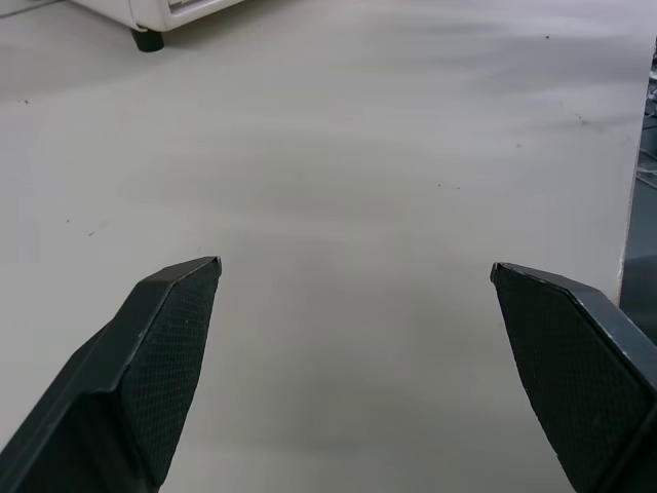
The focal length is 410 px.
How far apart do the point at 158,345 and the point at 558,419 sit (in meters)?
0.071

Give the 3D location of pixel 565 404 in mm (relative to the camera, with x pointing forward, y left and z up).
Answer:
(71, -42, -27)

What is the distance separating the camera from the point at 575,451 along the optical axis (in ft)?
0.222

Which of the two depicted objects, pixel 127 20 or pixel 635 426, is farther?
pixel 127 20

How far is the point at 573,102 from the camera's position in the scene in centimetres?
26.3

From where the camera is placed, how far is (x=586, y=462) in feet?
0.213

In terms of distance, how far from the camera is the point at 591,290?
0.074 metres

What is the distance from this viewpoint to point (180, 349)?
7.3 cm

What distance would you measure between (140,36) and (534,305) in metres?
0.310

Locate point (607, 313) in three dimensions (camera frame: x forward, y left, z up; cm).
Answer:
(6.8, -4.7, -1.1)

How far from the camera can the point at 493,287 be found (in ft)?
0.454

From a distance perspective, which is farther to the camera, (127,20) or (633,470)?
(127,20)

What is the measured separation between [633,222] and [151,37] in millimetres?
319

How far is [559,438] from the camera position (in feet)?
0.234

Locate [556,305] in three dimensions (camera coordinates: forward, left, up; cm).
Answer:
(7.5, -4.3, -1.1)

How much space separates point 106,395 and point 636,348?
0.078m

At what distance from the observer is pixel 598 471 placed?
0.206 feet

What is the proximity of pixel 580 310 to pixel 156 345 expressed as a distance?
0.072m

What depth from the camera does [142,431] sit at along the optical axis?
60 millimetres
